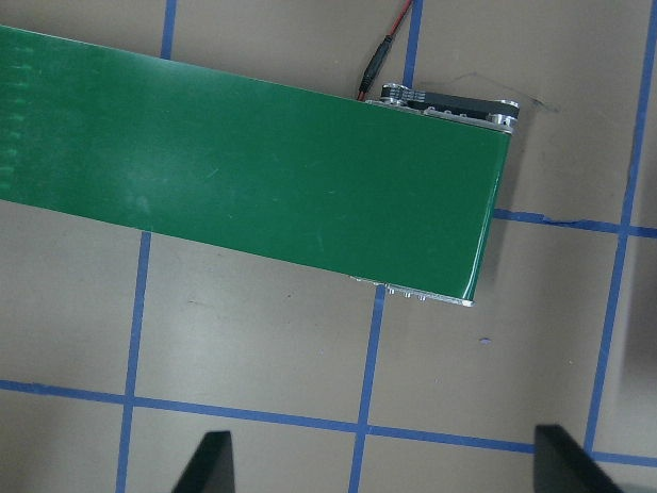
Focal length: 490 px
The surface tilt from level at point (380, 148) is 1 deg.
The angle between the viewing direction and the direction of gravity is 4 deg.
